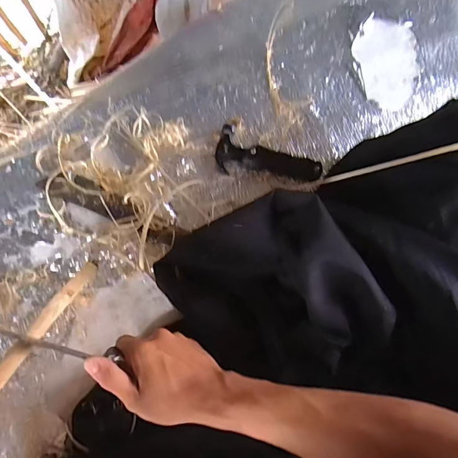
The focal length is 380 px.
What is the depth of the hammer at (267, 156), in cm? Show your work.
Opposite edges: (220, 136), (320, 178)
Physical size across the line of sight ≈ 16.1 cm
Apparent size = √((320 - 220)² + (178 - 136)²) = 108 px
Depth = focal length · physical size / apparent size = 380 · 16.1 / 108 = 56.6 cm
